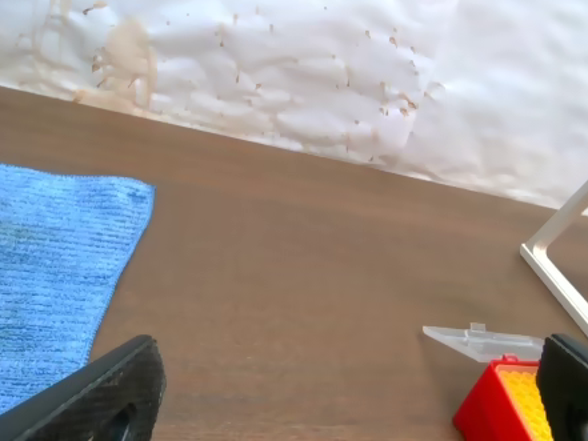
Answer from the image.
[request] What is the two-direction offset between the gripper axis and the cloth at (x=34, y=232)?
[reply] left by 25.1 cm; down by 9.4 cm
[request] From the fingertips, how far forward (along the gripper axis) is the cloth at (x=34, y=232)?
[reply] 20.0 cm
